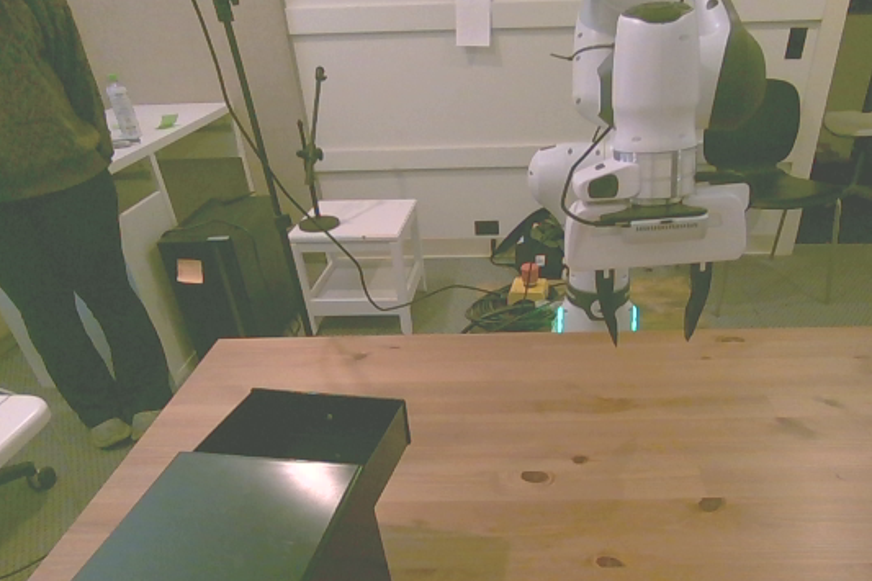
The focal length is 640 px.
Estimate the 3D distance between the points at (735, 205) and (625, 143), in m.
0.135
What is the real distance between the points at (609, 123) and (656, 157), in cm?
9.1
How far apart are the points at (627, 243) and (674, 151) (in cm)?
10.3
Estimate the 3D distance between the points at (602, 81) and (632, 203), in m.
0.130
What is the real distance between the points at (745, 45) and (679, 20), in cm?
12.5
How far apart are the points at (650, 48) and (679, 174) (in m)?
0.118
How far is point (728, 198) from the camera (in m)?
0.670
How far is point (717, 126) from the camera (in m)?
0.712
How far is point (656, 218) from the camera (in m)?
0.684
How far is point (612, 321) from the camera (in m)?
0.743
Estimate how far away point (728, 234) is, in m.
0.687
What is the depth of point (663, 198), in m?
0.647
